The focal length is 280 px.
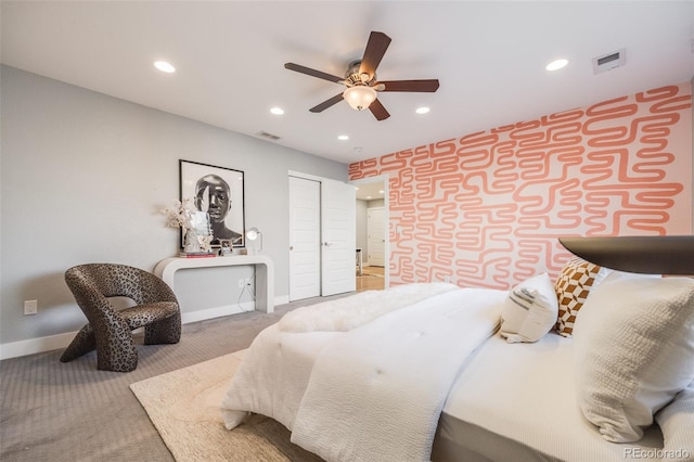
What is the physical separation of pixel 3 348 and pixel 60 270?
0.70 m

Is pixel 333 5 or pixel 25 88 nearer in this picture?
pixel 333 5

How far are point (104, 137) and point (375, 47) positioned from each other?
286 centimetres

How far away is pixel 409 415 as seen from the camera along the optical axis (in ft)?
3.00

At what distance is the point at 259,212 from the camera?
13.4 ft

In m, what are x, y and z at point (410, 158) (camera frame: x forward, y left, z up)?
(4.52, -1.02, 1.16)

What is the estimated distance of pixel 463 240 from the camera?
395 cm

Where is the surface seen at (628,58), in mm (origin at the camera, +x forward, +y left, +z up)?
(2229, -2243, 1379)

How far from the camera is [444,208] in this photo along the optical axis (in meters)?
4.14

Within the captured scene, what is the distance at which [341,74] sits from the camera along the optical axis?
245 centimetres

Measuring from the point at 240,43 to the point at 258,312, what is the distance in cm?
314

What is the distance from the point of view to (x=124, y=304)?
9.46ft

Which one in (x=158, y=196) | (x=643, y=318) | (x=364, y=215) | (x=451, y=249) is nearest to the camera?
(x=643, y=318)

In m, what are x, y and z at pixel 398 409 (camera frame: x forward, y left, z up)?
(0.94, -0.17, -0.60)

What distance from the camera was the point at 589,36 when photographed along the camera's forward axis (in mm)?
1972

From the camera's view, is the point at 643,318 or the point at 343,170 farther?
the point at 343,170

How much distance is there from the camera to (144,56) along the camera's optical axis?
87.2 inches

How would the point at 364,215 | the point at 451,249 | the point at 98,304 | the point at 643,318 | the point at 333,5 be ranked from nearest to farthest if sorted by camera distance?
1. the point at 643,318
2. the point at 333,5
3. the point at 98,304
4. the point at 451,249
5. the point at 364,215

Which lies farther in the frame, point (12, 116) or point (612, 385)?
point (12, 116)

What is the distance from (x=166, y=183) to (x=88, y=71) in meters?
1.18

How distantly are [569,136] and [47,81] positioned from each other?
5297 mm

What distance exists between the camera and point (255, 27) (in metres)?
1.92

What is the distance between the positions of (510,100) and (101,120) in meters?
4.19
